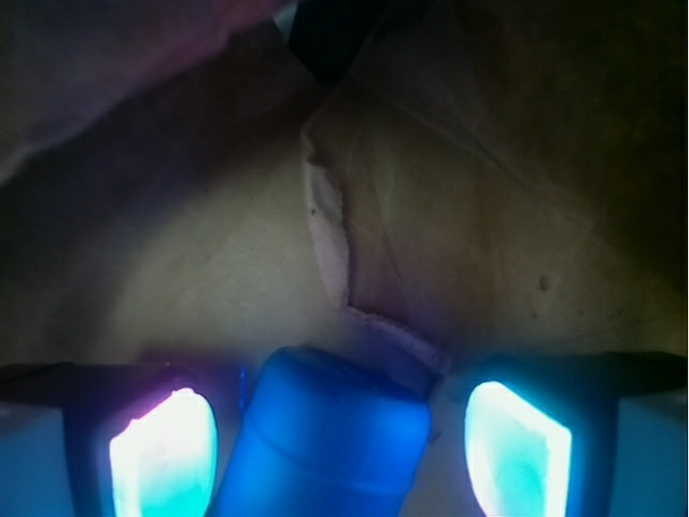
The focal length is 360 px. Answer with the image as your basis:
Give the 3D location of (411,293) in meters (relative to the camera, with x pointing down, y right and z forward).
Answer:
(0.007, 0.021, 0.086)

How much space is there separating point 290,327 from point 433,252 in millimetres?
39

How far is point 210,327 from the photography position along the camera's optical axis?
0.281 feet

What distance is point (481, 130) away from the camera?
85mm

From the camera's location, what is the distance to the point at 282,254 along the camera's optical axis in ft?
0.29

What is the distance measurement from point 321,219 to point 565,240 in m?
0.06

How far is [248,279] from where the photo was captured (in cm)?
8.8

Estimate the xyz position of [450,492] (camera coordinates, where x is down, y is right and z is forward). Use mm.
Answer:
(55, 30, 82)

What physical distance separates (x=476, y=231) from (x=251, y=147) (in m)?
0.06

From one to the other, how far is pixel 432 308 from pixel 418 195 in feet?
0.09

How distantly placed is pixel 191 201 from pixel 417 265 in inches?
2.31

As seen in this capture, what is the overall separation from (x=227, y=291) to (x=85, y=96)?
0.07 m

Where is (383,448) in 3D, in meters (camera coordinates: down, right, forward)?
(0.034, 0.010, 0.064)

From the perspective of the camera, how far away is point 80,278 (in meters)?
0.09

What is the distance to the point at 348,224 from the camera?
8.8 centimetres

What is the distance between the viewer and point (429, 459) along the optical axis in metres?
0.08

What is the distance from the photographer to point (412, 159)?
8.8 cm

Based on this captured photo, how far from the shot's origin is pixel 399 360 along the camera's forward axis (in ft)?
0.28
